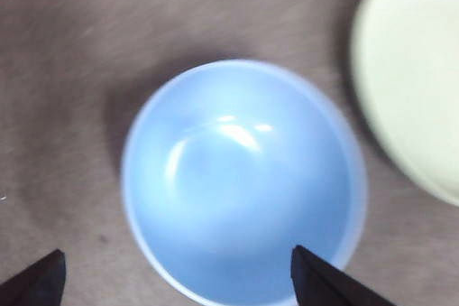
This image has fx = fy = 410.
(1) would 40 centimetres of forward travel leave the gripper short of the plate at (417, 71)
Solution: No
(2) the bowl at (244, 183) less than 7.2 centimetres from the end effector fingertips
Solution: No
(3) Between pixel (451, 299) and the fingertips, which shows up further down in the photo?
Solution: Pixel (451, 299)
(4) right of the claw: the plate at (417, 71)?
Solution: Yes
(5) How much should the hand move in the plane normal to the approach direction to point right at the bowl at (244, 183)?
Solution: 4.2 centimetres right / 3.7 centimetres down
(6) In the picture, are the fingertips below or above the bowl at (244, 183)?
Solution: Below
